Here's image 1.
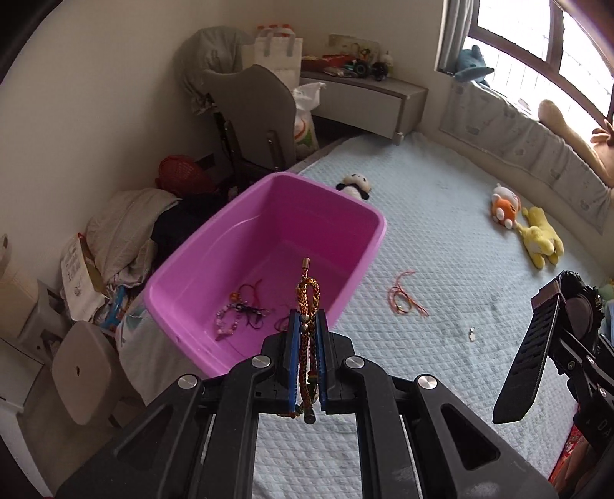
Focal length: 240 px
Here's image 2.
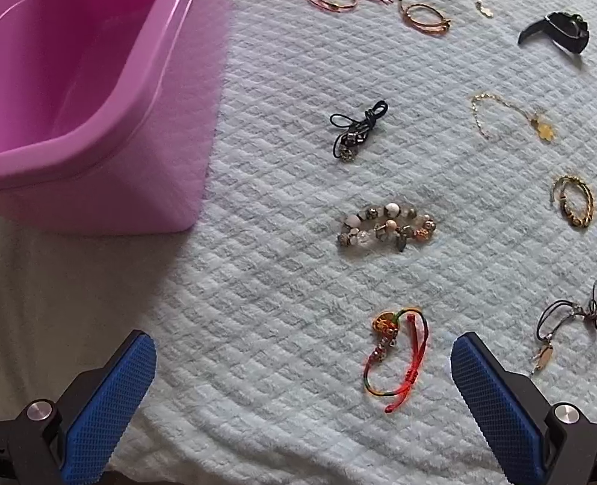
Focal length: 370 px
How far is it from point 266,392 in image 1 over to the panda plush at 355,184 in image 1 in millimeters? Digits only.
669
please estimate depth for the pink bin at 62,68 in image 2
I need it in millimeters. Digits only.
345
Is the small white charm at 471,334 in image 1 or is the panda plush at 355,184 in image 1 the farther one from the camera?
panda plush
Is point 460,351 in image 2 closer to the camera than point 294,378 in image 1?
No.
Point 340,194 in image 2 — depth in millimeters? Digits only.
315
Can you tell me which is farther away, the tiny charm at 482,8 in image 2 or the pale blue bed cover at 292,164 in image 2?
tiny charm
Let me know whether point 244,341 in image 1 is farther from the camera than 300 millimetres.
Yes.
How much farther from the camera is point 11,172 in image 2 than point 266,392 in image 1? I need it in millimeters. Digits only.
57
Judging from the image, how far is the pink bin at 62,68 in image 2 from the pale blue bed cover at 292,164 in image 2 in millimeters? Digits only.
316
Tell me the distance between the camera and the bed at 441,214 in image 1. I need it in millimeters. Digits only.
671
